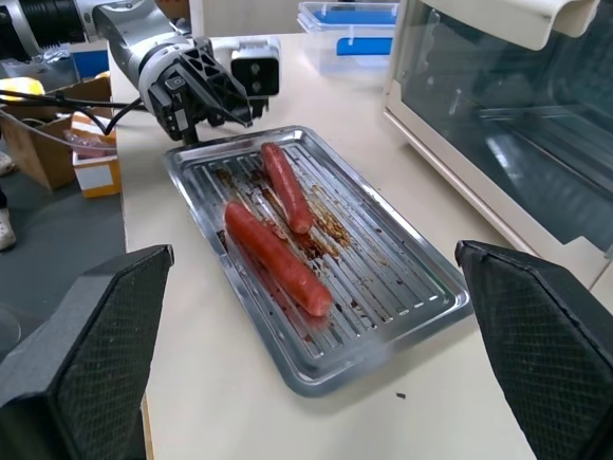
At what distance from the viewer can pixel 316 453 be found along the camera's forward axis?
0.642 ft

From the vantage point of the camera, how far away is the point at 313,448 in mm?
197

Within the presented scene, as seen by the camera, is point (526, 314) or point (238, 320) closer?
point (526, 314)

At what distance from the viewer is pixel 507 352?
0.082 metres

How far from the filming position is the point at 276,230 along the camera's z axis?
0.317 m

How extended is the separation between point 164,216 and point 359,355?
0.622 ft

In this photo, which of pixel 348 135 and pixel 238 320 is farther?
pixel 348 135

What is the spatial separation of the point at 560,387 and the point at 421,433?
15.7 centimetres

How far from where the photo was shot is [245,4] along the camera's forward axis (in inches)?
36.56

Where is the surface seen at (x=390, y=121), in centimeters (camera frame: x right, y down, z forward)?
(8.7, -11.4, 43.3)

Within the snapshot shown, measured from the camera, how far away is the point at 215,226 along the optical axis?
314 millimetres

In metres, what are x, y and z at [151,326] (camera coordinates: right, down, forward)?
(-0.032, 0.020, 0.086)

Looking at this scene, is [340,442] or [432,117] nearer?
[340,442]

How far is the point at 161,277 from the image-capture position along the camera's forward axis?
0.094 meters

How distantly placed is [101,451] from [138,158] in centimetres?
36.6

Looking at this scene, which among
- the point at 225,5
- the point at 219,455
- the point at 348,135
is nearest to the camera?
the point at 219,455

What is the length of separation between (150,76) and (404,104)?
0.787ft

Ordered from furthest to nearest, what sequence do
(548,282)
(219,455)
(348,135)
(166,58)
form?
(348,135) → (166,58) → (219,455) → (548,282)

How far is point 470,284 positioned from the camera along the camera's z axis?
3.91 inches

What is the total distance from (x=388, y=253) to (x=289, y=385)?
12.9 cm

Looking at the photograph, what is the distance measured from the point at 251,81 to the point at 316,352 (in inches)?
9.22

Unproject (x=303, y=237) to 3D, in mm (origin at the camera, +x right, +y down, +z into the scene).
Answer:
(-2, 5, 314)

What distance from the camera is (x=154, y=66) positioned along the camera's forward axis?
31.5 centimetres
